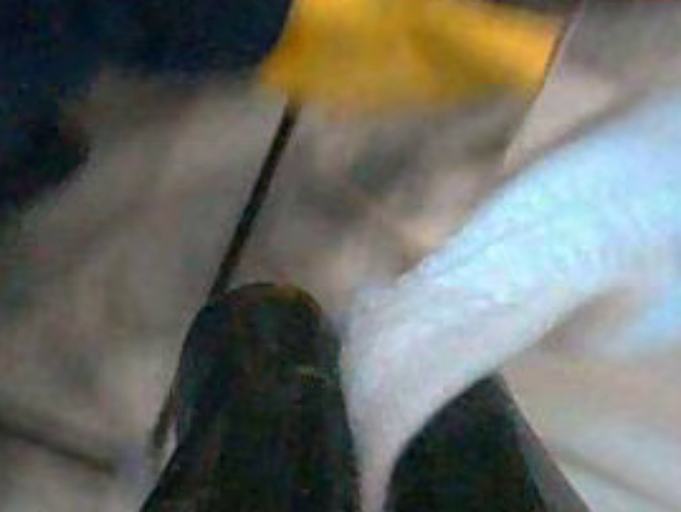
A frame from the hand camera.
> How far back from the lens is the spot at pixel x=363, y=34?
About 780 mm.
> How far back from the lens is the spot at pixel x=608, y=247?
About 81 mm.
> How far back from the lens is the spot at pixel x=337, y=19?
About 753 mm.
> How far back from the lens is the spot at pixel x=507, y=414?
About 70 mm.
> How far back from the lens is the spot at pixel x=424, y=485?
About 66 mm.
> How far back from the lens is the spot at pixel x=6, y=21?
About 639 mm.
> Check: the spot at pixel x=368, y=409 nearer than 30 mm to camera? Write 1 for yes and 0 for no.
0
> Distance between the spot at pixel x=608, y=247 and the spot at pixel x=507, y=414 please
About 18 mm.
